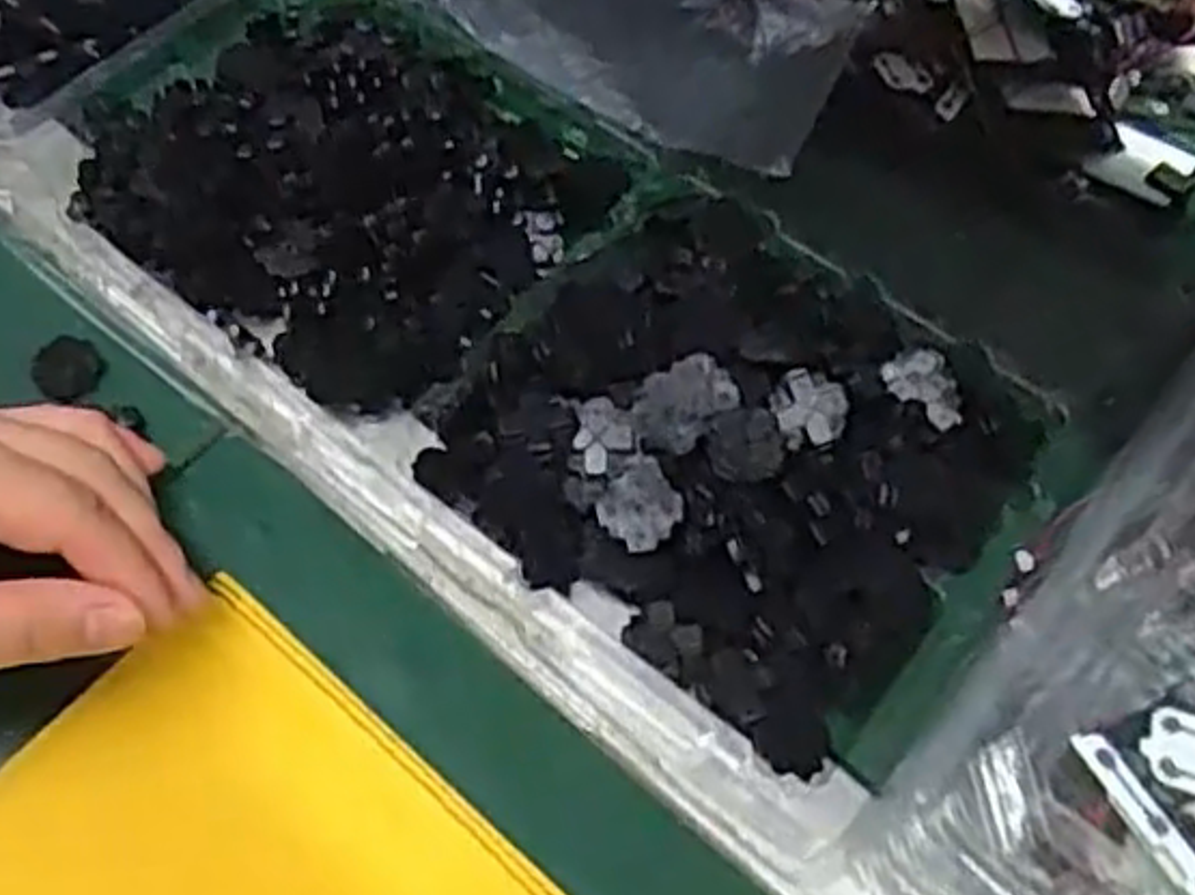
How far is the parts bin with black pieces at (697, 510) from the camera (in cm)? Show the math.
Opposite edges: (521, 303), (935, 618)
Actual size ≈ 15.8 cm
Size in pixels = sqrt((935 - 521)^2 + (618 - 303)^2) = 520 px
Focal length ≈ 1310 px
Depth = focal length * actual size / size in pixels = 1310 * 15.8 / 520 = 39.8 cm
